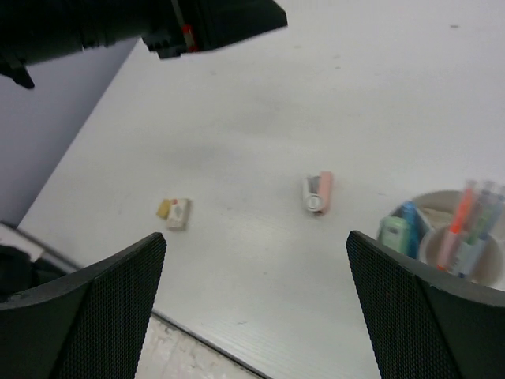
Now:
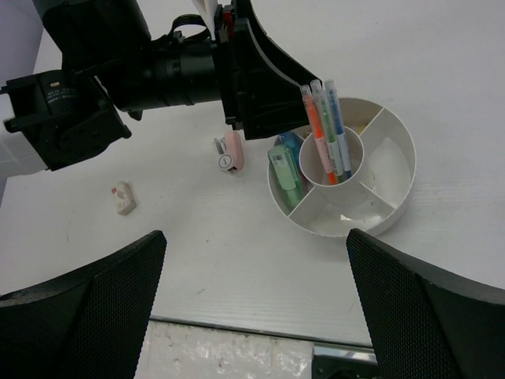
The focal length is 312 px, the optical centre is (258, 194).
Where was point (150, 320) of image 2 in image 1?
[178, 330]
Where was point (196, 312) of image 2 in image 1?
[230, 342]
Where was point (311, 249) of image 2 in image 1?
hidden
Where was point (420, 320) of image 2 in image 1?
on the gripper
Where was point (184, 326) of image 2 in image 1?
[213, 352]
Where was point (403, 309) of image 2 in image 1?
on the gripper
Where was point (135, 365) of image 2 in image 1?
on the gripper
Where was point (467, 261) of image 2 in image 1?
out of view
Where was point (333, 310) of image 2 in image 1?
out of view
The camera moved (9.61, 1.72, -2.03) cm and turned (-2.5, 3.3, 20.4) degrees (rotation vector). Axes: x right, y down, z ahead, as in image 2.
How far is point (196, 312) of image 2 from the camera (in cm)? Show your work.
Same point in image 1: (230, 342)
Lens distortion: small
Without the rotation = (230, 342) rotated by (2.5, -3.3, -20.4) degrees = (263, 330)
Parallax in x = 263 - 196 = 67 px
Pixels from centre = 263 - 258 = 5 px
Depth = (focal length * move right - pixels from centre * move ahead) / parallax = (312 * 9.61 - 5 * (-2.03)) / 67 = (2998.32 - (-10.15)) / 67 = 3008.47 / 67 = 44.9 cm
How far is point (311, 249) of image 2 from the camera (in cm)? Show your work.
Same point in image 1: hidden, so can't triangulate
Depth ≈ 39.6 cm
